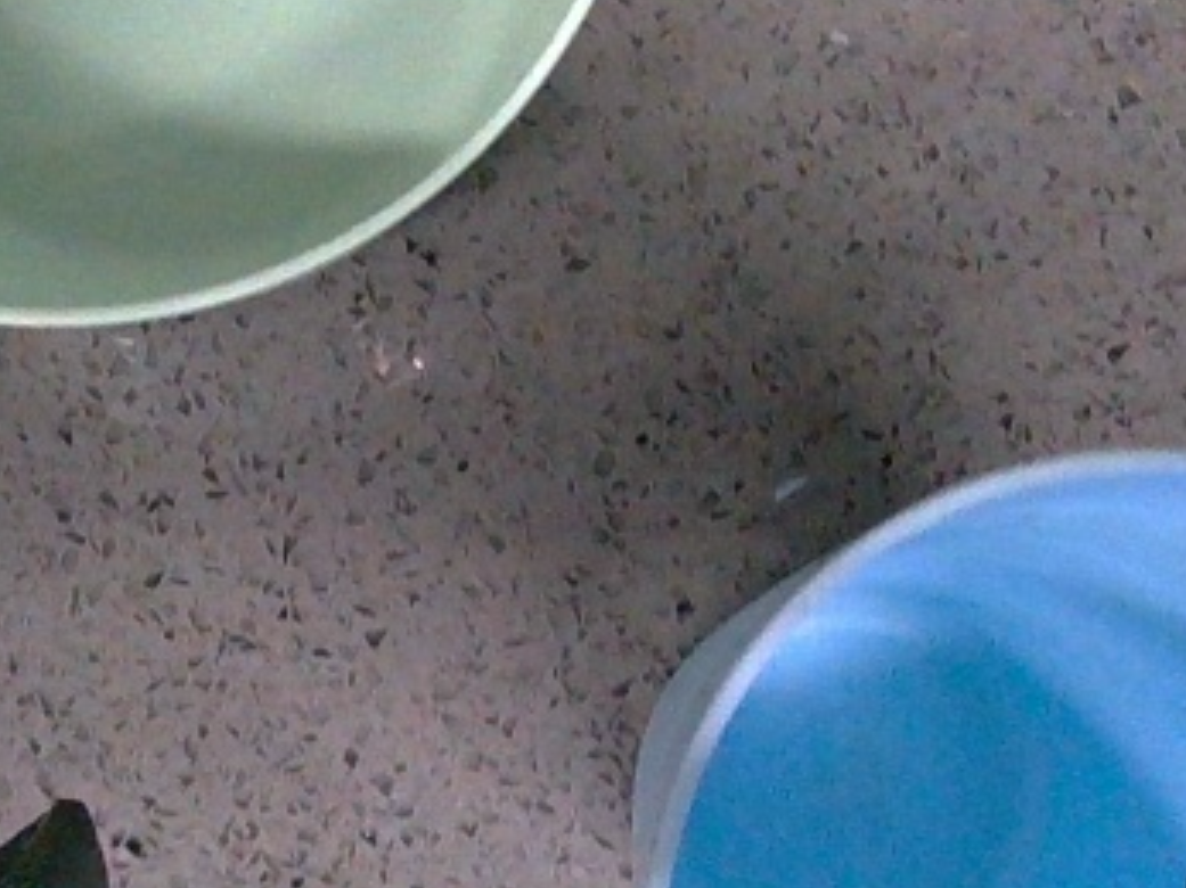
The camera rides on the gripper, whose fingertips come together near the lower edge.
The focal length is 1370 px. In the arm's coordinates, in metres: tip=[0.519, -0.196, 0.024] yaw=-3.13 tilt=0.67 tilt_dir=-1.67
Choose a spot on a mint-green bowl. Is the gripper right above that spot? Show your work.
Mint-green bowl: pixel (11, 25)
Spot straight below the gripper: (628, 857)
Gap right in the picture: about -0.070 m
Gap up in the picture: about 0.102 m
Picture right, in the arm's axes = (cos(yaw), sin(yaw)) = (cos(-3.13), sin(-3.13)) = (-1.000, -0.012)
Picture up, in the arm's axes = (-sin(yaw), cos(yaw)) = (0.012, -1.000)
Move = gap right * picture right + gap up * picture up = -0.070 * (-1.000, -0.012) + 0.102 * (0.012, -1.000) = (0.071, -0.101) m
New position = tip + move = (0.519, -0.196) + (0.071, -0.101) = (0.590, -0.297) m
Distance to move = sqrt(0.071^2 + (-0.101)^2) = 0.123 m
Lined up (within 0.02 m)? 0.123 >= 0.02, so no
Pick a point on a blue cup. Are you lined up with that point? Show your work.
Blue cup: pixel (938, 732)
Spot straight below the gripper: (628, 857)
Gap right in the picture: about 0.056 m
Gap up in the picture: about 0.013 m
Picture right, in the arm's axes = (cos(yaw), sin(yaw)) = (cos(-3.13), sin(-3.13)) = (-1.000, -0.012)
Picture up, in the arm's axes = (-sin(yaw), cos(yaw)) = (0.012, -1.000)
Move = gap right * picture right + gap up * picture up = 0.056 * (-1.000, -0.012) + 0.013 * (0.012, -1.000) = (-0.056, -0.014) m
New position = tip + move = (0.519, -0.196) + (-0.056, -0.014) = (0.463, -0.210) m
Distance to move = sqrt((-0.056)^2 + (-0.014)^2) = 0.058 m
Lined up (within 0.02 m)? 0.058 >= 0.02, so no
